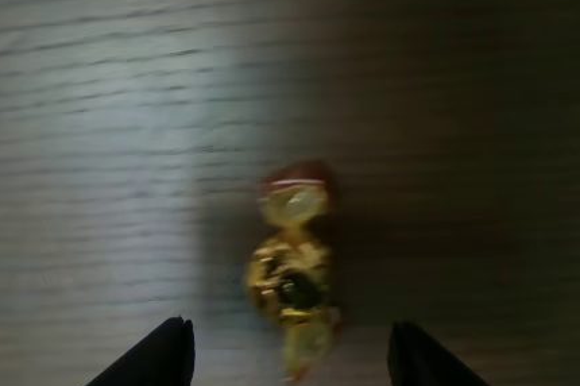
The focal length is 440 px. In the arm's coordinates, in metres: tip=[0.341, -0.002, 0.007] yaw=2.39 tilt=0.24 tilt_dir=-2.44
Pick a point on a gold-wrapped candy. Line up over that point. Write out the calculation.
Gold-wrapped candy: pixel (293, 278)
Going straight down, the gripper lands at: (297, 310)
Error right in the image ≈ -0.002 m
Error up in the image ≈ 0.008 m
Image right, in the arm's axes = (cos(yaw), sin(yaw)) = (cos(2.39), sin(2.39)) = (-0.731, 0.683)
Image up, in the arm's axes = (-sin(yaw), cos(yaw)) = (-0.683, -0.731)
Move = error right × image right + error up × image up = -0.002 × (-0.731, 0.683) + 0.008 × (-0.683, -0.731) = (-0.004, -0.007) m
Target = tip + move = (0.341, -0.002) + (-0.004, -0.007) = (0.337, -0.009) m
Distance to move = √((-0.004)² + (-0.007)²) = 0.008 m
Lined up to begin with (within 0.02 m)? 0.008 < 0.02, so yes
